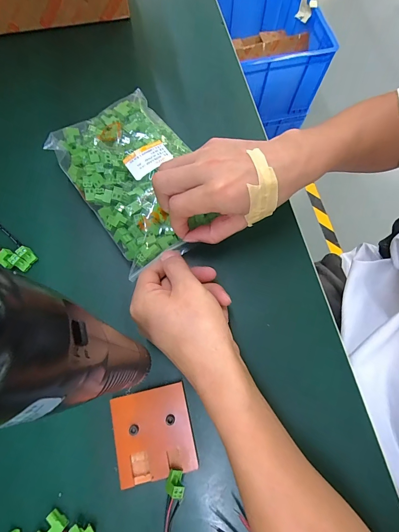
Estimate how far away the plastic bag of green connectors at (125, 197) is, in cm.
33.1
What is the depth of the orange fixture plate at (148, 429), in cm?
27.6
